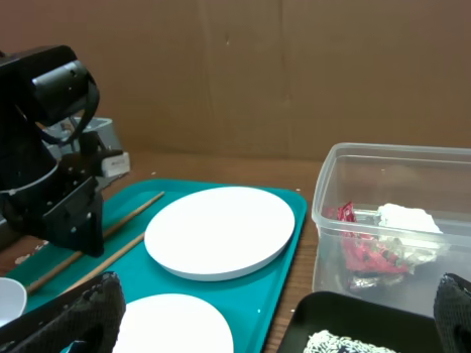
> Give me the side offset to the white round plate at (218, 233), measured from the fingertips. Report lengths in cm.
Left: 7.7 centimetres.
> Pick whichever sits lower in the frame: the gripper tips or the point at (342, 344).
The point at (342, 344).
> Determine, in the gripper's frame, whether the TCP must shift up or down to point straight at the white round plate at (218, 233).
Down.
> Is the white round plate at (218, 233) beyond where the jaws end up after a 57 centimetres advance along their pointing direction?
No.
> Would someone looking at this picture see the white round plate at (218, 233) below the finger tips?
No.
